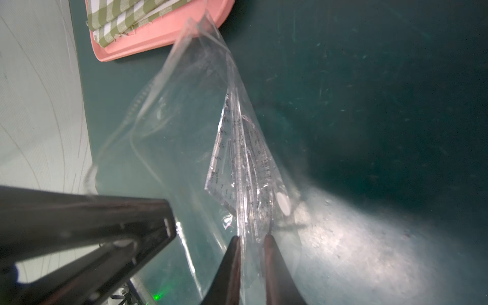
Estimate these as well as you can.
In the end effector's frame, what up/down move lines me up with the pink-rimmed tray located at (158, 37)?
Up by 10.8cm.

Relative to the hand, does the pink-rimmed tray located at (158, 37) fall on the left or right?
left

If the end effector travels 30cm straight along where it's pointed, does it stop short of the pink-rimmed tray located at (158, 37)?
Nope.

